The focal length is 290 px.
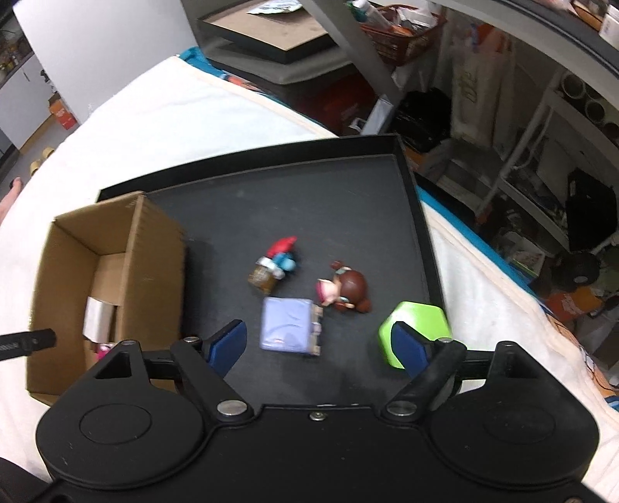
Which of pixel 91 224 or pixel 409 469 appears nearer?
pixel 409 469

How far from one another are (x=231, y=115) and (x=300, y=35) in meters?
0.32

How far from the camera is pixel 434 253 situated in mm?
234

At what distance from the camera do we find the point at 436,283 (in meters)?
0.23

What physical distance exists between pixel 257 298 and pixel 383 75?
492mm

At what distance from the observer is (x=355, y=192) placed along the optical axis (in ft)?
0.98

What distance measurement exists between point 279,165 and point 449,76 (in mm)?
586

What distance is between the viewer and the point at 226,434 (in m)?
0.05

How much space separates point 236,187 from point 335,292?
6.74 inches

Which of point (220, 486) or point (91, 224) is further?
point (91, 224)

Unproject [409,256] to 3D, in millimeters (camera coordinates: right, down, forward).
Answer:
(86, 2, 267)

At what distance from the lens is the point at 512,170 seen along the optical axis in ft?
1.58

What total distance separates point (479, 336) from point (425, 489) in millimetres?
232

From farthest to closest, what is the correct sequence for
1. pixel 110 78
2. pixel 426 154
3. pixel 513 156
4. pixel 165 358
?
pixel 110 78
pixel 426 154
pixel 513 156
pixel 165 358

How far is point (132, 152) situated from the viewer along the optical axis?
38.4 cm

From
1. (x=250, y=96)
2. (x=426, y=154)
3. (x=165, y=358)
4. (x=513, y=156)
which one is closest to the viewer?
(x=165, y=358)

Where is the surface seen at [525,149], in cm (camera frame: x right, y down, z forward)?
(40.7, -20.5, 43.1)

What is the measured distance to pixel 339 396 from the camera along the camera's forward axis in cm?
22.4

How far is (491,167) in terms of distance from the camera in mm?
656

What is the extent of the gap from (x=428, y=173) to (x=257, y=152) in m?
0.58

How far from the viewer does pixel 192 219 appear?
0.30 meters

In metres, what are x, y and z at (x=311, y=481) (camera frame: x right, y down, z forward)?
(-0.001, 0.038, 0.037)
